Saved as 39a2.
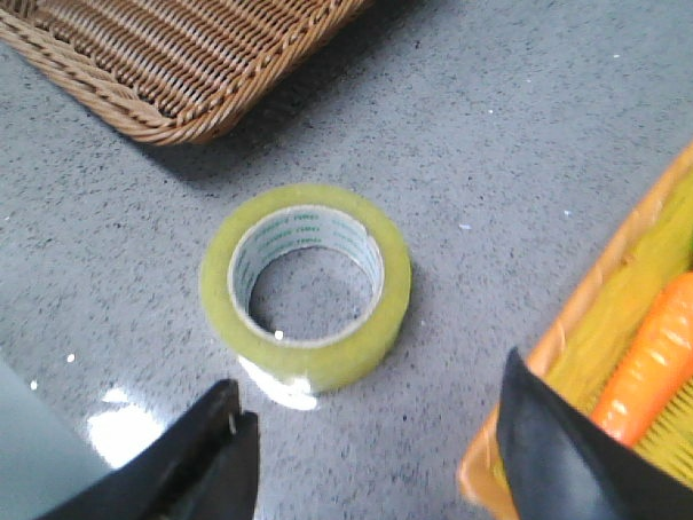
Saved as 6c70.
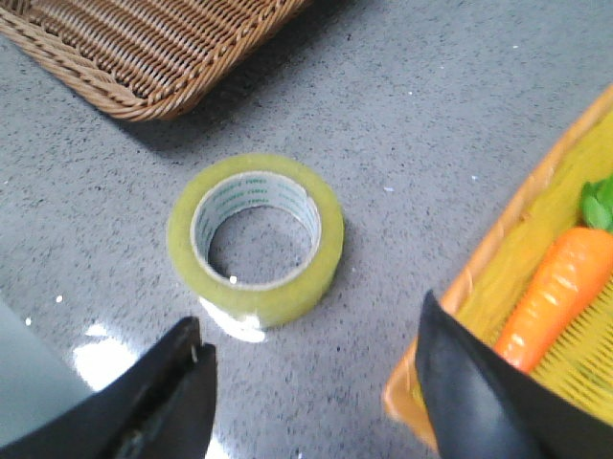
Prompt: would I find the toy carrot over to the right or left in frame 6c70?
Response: right

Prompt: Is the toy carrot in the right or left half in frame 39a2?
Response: right

